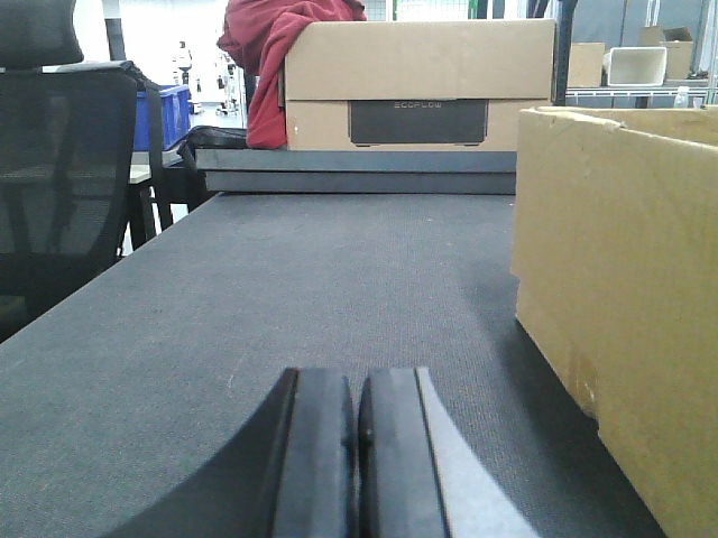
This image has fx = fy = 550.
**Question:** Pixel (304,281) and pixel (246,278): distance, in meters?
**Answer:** 0.066

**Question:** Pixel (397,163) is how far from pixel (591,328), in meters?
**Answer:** 0.632

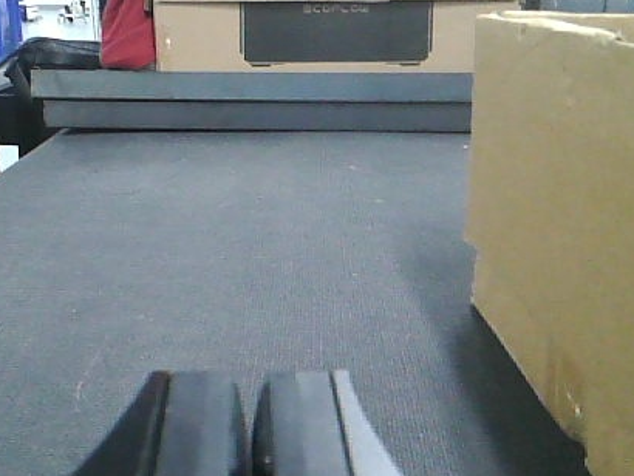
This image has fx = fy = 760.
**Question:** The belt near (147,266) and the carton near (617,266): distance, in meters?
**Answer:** 0.354

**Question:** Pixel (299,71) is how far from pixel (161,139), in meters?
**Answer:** 0.189

